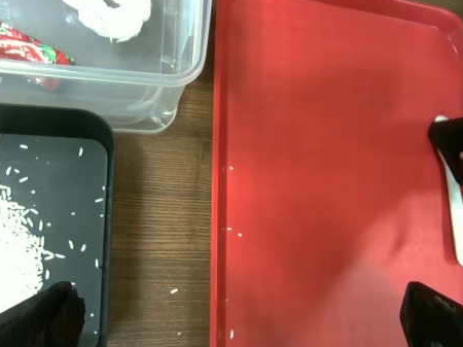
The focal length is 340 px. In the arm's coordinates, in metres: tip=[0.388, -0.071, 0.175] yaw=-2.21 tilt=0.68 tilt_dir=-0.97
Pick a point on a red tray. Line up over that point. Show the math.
Red tray: pixel (343, 66)
Spot straight below the gripper: (182, 261)
Offset right in the picture: about 0.154 m
Offset up in the picture: about 0.192 m
Picture right, in the arm's axes = (cos(yaw), sin(yaw)) = (cos(-2.21), sin(-2.21)) = (-0.597, -0.803)
Picture up, in the arm's axes = (-sin(yaw), cos(yaw)) = (0.803, -0.597)
Move = offset right * picture right + offset up * picture up = 0.154 * (-0.597, -0.803) + 0.192 * (0.803, -0.597) = (0.062, -0.238) m
Goal = tip + move = (0.388, -0.071) + (0.062, -0.238) = (0.450, -0.309) m
Distance to move = sqrt(0.062^2 + (-0.238)^2) = 0.246 m
Lined up already (within 0.02 m)? 0.246 >= 0.02, so no
